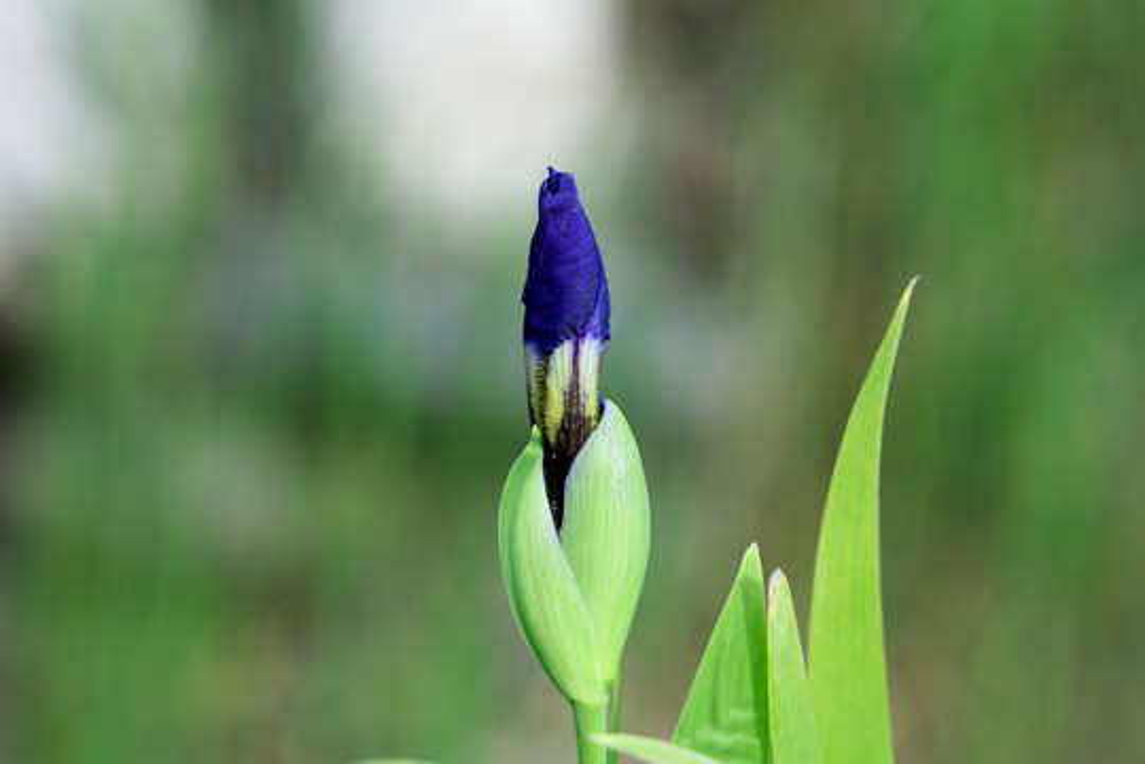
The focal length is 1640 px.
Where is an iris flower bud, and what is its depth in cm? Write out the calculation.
Location: (573, 470)
Edges: (560, 172), (582, 707)
Apparent size = √((582 − 560)² + (707 − 172)²) = 535 px
Real size ≈ 8.6 cm
Distance = focal length × real size / apparent size = 1640 × 8.6 / 535 = 26.4 cm
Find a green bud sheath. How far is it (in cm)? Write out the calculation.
Location: (577, 559)
Edges: (569, 699), (605, 402)
Apparent size = √((605 − 569)² + (699 − 402)²) = 299 px
Real size ≈ 4.8 cm
Distance = focal length × real size / apparent size = 1640 × 4.8 / 299 = 26.3 cm
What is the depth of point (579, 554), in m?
0.265
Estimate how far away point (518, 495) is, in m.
0.261
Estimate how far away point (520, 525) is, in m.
0.260
